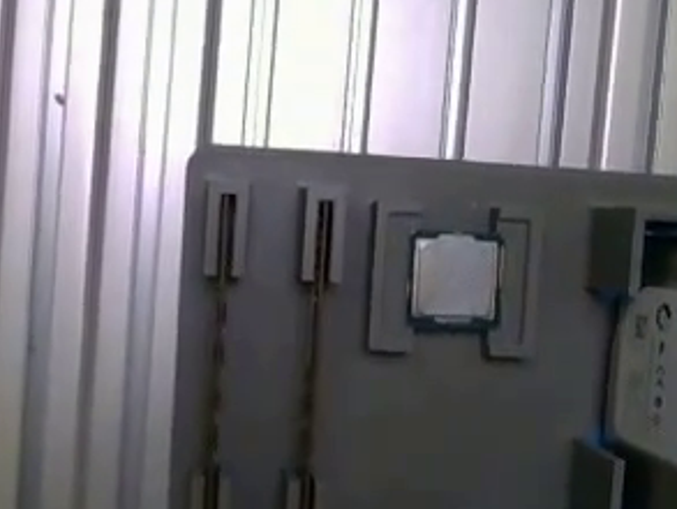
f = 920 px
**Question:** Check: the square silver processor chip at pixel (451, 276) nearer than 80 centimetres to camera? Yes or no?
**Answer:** Yes.

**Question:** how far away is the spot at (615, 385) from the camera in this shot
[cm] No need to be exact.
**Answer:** 36 centimetres.

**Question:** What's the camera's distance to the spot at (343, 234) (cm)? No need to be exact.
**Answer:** 34 centimetres.

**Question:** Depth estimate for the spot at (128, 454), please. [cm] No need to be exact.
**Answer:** 36 centimetres.

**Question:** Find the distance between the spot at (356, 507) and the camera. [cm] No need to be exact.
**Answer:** 36 centimetres.

